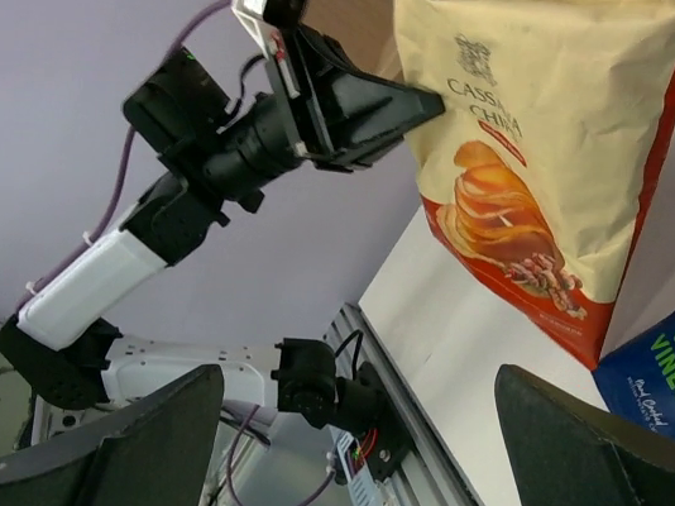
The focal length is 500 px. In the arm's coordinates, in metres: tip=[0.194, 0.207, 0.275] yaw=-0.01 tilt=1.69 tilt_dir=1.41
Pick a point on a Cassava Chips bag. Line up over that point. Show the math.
Cassava Chips bag: at (541, 158)
Going straight down, the gripper lands: below the image
Offset right in the image: about 0.062 m
Offset up in the image: about 0.151 m
Image right, in the arm's axes = (cos(yaw), sin(yaw)) = (cos(-0.01), sin(-0.01)) = (1.000, -0.010)
Image up, in the arm's axes = (-sin(yaw), cos(yaw)) = (0.010, 1.000)
Move = offset right * image right + offset up * image up = 0.062 * (1.000, -0.010) + 0.151 * (0.010, 1.000) = (0.064, 0.150) m
Target = tip + move = (0.194, 0.207) + (0.064, 0.150) = (0.258, 0.357) m
Length of the move = sqrt(0.064^2 + 0.150^2) = 0.163 m
Lined up to begin with (within 0.02 m)? 0.163 >= 0.02, so no
